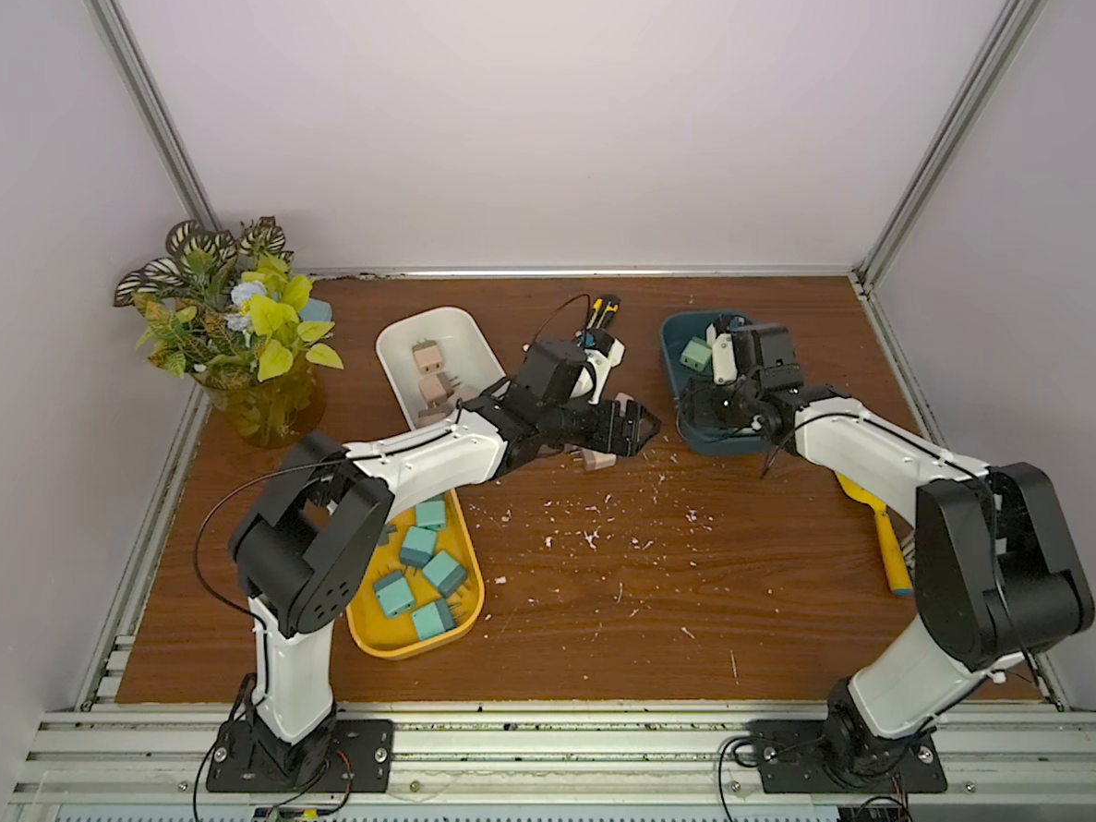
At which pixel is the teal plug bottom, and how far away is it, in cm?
(445, 574), 85.6 cm
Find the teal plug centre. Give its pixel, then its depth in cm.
(418, 545), 88.7 cm
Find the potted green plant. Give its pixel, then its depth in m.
(233, 313), 0.848 m
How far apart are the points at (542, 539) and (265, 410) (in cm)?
45.2
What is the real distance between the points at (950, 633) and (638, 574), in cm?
43.8
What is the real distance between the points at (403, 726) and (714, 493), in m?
0.503
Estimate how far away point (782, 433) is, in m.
0.690
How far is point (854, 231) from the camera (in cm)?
116.8
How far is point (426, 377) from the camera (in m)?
1.073
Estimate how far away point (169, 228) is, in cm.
91.2
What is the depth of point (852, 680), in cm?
65.8
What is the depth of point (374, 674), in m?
0.802
